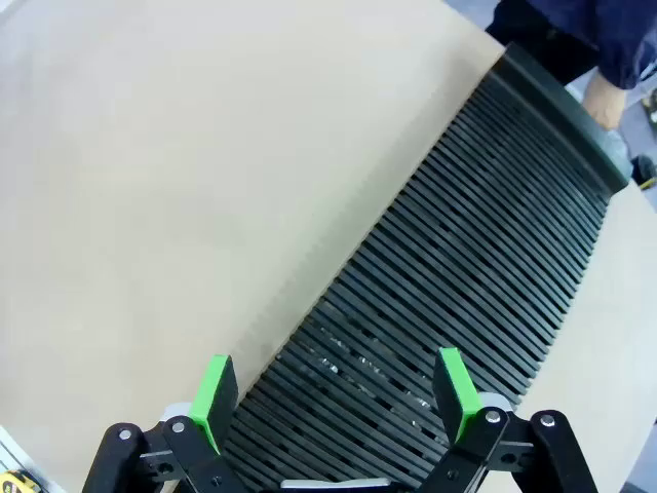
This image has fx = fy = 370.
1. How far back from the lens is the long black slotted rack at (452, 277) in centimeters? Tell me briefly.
25.8 cm.
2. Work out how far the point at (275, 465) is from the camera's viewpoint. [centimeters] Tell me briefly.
About 22.0 cm from the camera.
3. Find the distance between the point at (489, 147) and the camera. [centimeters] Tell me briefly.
Around 28.0 cm.
